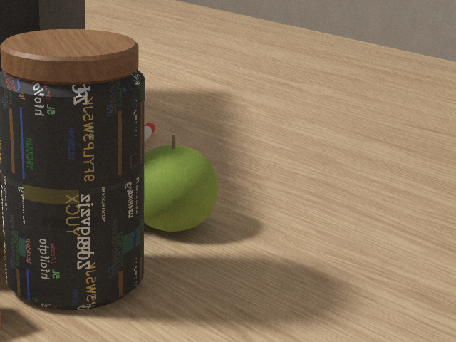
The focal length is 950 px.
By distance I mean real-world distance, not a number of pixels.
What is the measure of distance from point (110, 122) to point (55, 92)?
3.3cm

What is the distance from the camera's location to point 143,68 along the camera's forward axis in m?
1.08

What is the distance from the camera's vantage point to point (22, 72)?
497 mm

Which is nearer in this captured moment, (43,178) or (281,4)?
(43,178)

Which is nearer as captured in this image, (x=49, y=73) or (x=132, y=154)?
(x=49, y=73)

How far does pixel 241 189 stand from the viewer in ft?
2.40

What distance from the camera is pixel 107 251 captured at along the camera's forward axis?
1.741 feet

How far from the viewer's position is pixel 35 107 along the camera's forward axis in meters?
0.50

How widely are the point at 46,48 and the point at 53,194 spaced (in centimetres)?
7.8

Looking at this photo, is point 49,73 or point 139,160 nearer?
point 49,73

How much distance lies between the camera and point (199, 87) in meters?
1.01

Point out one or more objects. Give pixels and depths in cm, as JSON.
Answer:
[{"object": "jar", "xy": [72, 167], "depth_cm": 50.6}]

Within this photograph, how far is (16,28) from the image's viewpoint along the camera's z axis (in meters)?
0.59

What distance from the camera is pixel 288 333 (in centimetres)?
52.5

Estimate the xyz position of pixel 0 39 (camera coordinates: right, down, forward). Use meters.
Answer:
(-0.141, -0.081, 0.590)

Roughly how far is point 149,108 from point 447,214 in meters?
0.35

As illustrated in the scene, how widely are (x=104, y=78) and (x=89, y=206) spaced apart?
7.1cm

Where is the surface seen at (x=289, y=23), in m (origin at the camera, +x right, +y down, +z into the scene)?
(0.285, -0.684, 4.413)
